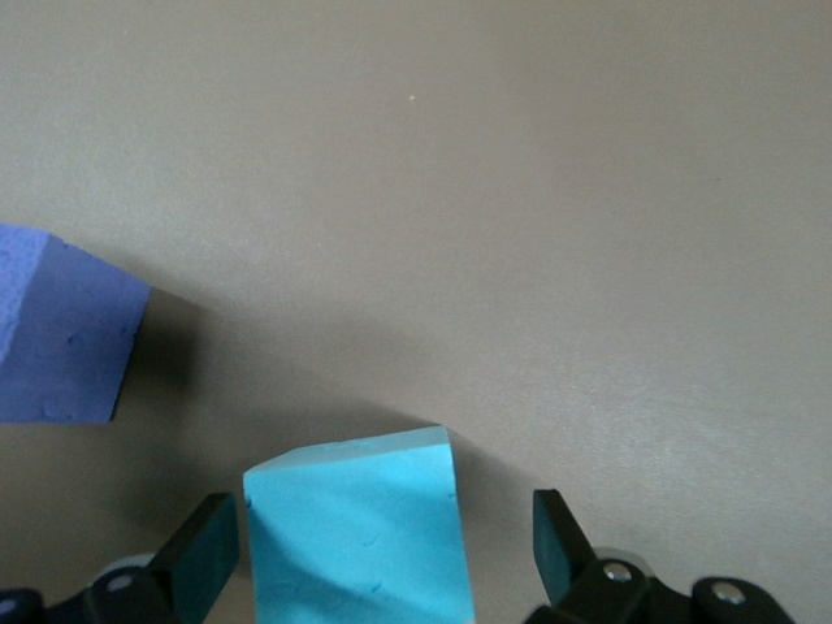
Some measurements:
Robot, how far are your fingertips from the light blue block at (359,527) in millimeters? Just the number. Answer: 21
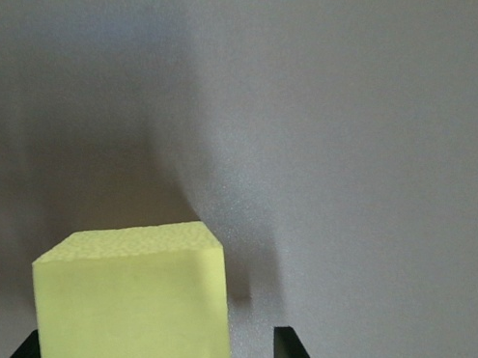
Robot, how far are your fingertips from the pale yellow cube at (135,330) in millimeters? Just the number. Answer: 54
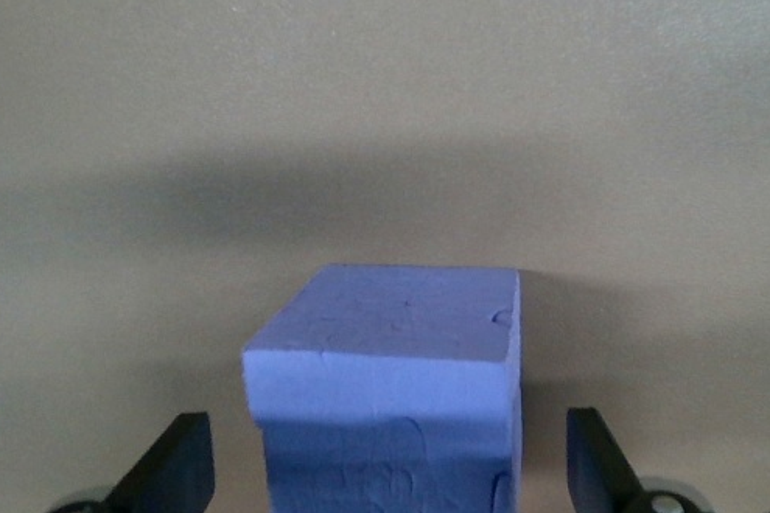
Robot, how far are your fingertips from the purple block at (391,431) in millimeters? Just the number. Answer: 40
